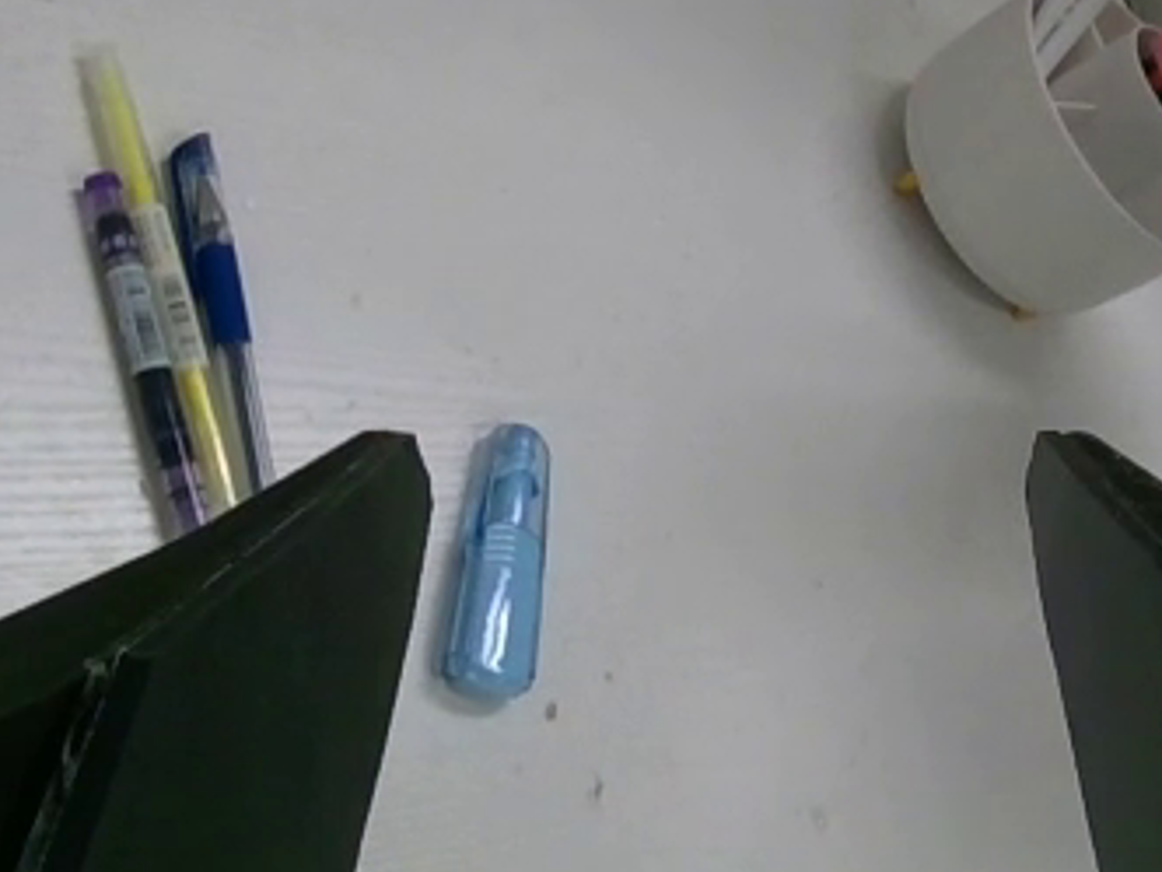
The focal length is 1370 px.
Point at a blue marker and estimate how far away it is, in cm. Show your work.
Location: (498, 558)
Endpoints: (484, 701), (514, 426)
Apparent span = sqrt((514 - 484)^2 + (701 - 426)^2) = 277 px
Actual span: about 8.4 cm
Distance = focal length * actual span / apparent span = 1370 * 8.4 / 277 = 41.5 cm
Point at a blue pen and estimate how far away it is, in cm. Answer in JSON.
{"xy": [215, 313], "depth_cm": 37.4}
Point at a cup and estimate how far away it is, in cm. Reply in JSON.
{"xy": [1034, 162], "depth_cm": 58.6}
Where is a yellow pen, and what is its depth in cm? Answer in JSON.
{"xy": [159, 257], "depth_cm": 36.7}
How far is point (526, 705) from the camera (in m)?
0.396
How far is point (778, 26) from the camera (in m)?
0.631
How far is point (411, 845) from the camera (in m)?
0.355
